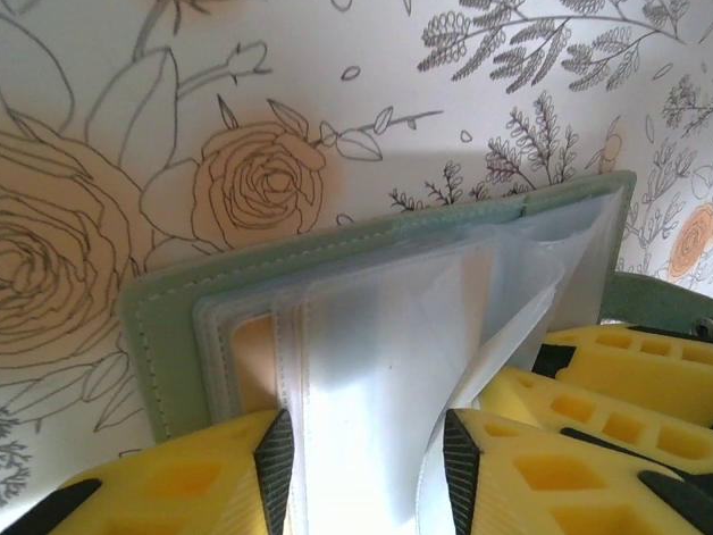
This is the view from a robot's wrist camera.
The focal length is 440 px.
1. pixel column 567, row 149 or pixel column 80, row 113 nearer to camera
pixel column 80, row 113
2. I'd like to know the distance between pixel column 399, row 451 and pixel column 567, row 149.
approx. 4.0 inches
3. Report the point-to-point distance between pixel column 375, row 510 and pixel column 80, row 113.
approx. 4.7 inches
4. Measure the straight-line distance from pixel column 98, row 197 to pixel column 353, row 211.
approx. 1.9 inches
